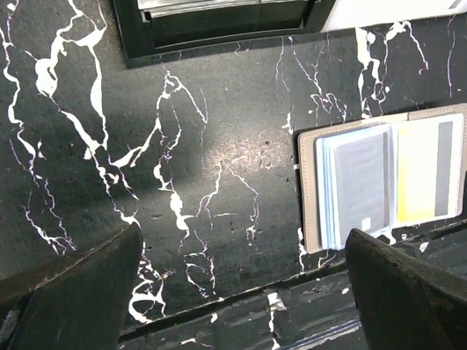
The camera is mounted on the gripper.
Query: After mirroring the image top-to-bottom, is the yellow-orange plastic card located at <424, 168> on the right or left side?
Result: right
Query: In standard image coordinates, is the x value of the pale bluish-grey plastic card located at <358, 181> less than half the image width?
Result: no
